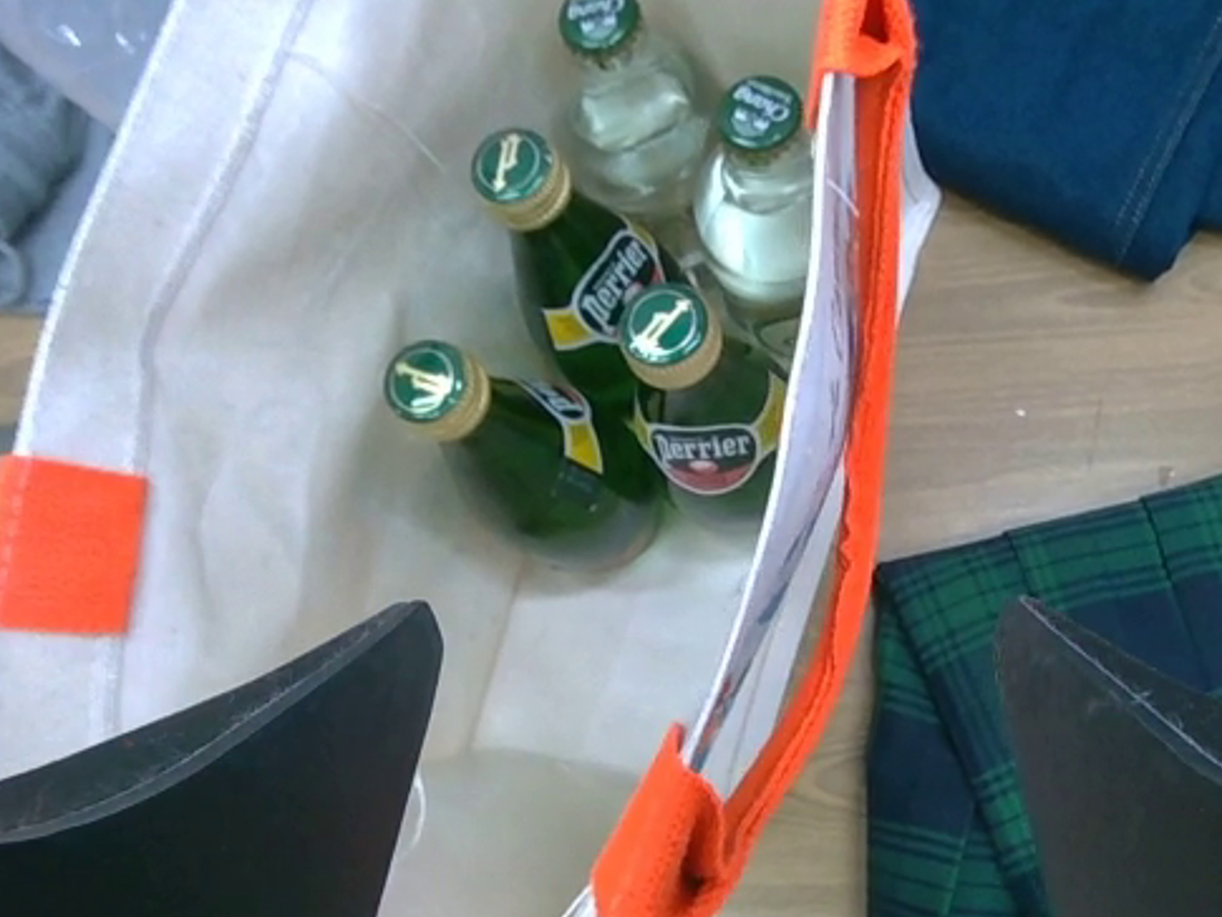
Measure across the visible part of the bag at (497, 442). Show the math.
Real size ~ 24.0 cm
Endpoints: (61, 293), (869, 570)
Apparent size = sqrt((869 - 61)**2 + (570 - 293)**2) = 854 px
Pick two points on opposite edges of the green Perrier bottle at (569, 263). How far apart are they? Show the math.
Real size ~ 4.8 cm
Endpoints: (525, 308), (618, 215)
Apparent size = sqrt((618 - 525)**2 + (308 - 215)**2) = 132 px
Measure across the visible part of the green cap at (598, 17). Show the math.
Real size ~ 2.7 cm
Endpoints: (560, 17), (641, 17)
Apparent size = 641 - 560 = 81 px
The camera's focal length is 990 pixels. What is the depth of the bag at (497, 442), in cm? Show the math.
Depth = focal length * real size / apparent size = 990 * 24.0 / 854 = 27.8 cm
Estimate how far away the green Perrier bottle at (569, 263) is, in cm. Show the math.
Depth = focal length * real size / apparent size = 990 * 4.8 / 132 = 36.0 cm
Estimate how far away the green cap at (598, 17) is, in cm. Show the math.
Depth = focal length * real size / apparent size = 990 * 2.7 / 81 = 33.0 cm
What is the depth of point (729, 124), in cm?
30.7
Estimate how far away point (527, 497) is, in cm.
34.0
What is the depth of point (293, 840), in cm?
10.4
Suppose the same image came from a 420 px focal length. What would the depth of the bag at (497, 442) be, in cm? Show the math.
Depth = focal length * real size / apparent size = 420 * 24.0 / 854 = 11.8 cm
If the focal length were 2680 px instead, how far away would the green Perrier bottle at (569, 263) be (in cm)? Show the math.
Depth = focal length * real size / apparent size = 2680 * 4.8 / 132 = 97.5 cm
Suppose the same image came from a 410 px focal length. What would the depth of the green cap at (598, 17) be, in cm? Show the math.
Depth = focal length * real size / apparent size = 410 * 2.7 / 81 = 13.7 cm
